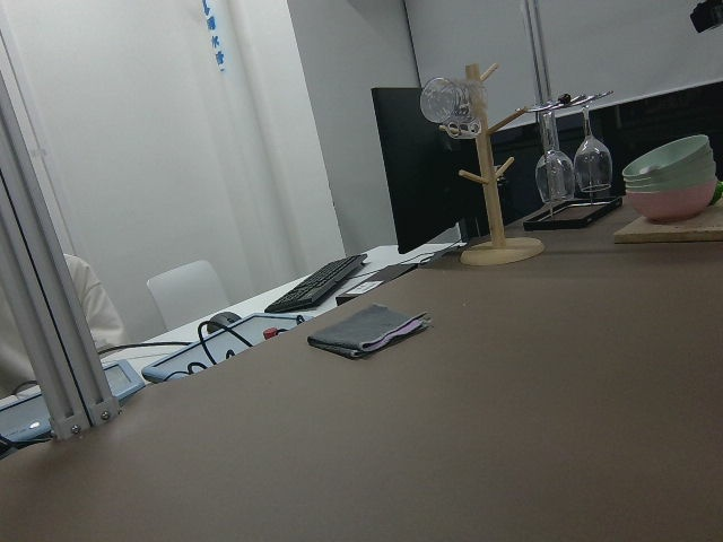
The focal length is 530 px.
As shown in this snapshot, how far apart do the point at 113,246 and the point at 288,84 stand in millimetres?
1102

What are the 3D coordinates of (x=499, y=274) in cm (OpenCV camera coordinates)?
(22.0, 0.1, 83.8)

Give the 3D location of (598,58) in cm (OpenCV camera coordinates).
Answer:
(98.5, -90.2, 218.8)

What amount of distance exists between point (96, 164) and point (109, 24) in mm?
635

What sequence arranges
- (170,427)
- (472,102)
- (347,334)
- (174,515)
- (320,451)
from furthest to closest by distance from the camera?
(472,102) > (347,334) > (170,427) > (320,451) > (174,515)

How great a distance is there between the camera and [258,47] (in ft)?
8.176

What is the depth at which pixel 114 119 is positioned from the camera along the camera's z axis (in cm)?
238.3

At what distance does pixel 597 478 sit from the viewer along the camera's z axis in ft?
1.106

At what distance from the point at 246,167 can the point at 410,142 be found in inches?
72.87

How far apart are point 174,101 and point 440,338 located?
2370 millimetres

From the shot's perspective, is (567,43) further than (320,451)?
Yes

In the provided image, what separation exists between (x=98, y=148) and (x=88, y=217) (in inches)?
12.30

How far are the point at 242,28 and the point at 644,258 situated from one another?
231.6 centimetres

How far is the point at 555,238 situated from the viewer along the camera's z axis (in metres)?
0.995

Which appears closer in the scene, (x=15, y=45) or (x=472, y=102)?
(x=472, y=102)

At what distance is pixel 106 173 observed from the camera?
237.1cm

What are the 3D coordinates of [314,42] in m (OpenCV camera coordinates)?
(-0.220, -1.077, 2.439)

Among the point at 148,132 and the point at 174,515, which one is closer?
the point at 174,515

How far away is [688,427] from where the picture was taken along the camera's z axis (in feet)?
1.200

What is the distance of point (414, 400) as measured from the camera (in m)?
0.494

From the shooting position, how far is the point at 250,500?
0.396 meters

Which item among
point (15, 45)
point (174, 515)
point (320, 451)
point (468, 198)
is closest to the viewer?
point (174, 515)

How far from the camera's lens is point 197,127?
2650 millimetres
